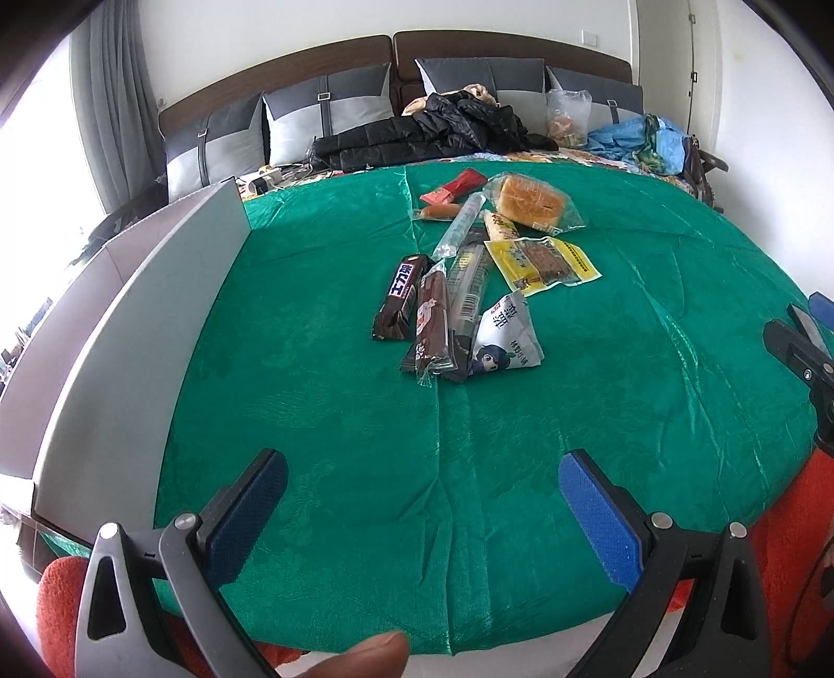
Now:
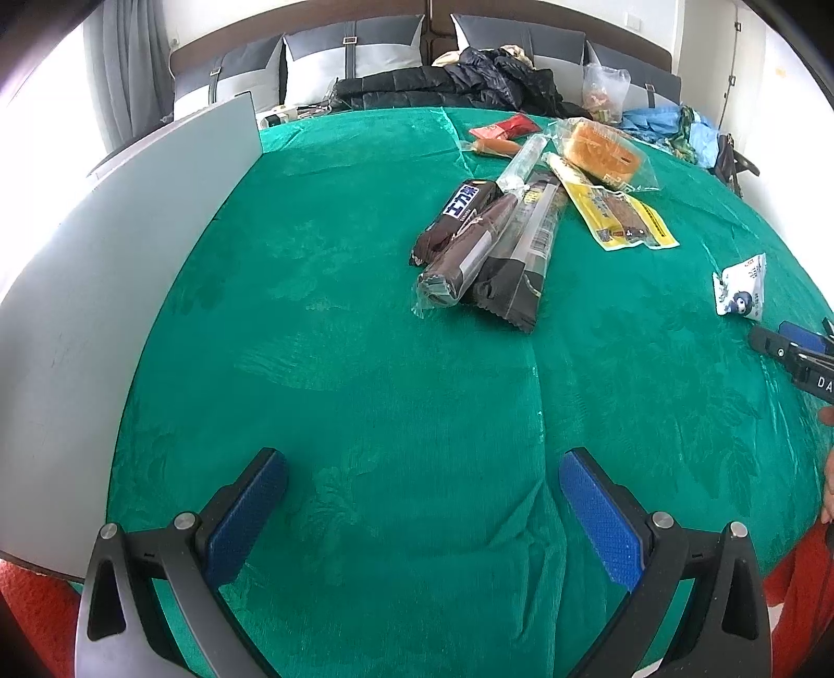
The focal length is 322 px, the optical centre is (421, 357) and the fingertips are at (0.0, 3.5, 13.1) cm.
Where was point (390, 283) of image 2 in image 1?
[346, 352]
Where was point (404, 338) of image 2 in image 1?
[353, 391]
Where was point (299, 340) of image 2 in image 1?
[285, 396]
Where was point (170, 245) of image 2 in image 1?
[187, 325]
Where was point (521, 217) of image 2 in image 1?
[453, 287]
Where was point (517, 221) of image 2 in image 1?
[450, 291]
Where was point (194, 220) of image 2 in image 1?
[202, 302]
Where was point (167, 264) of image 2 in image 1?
[186, 339]
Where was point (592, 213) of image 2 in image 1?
[510, 267]
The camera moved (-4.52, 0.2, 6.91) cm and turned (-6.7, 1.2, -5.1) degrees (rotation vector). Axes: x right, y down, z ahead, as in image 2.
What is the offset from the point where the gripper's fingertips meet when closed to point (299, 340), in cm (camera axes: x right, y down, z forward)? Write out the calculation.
Same point in image 1: (285, 396)
Lens distortion: too large to triangulate
Estimated depth ≈ 14.6 cm
Right of the camera ≈ -5.8 cm
Down from the camera ≈ -0.8 cm
From the fingertips = (right, down, depth) - fingertips = (-5.8, -0.8, 14.6) - (0.0, 3.5, 13.1) = (-5.8, -4.3, 1.5) cm
Is that point where the fingertips would close? no
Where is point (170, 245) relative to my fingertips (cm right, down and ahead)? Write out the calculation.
Same point in image 1: (187, 325)
Lens distortion: too large to triangulate
Estimated depth ≈ 17.0 cm
Right of the camera ≈ -18.3 cm
Down from the camera ≈ -8.2 cm
From the fingertips = (right, down, depth) - fingertips = (-18.3, -8.2, 17.0) - (0.0, 3.5, 13.1) = (-18.3, -11.7, 3.9) cm
Is that point where the fingertips would close? no
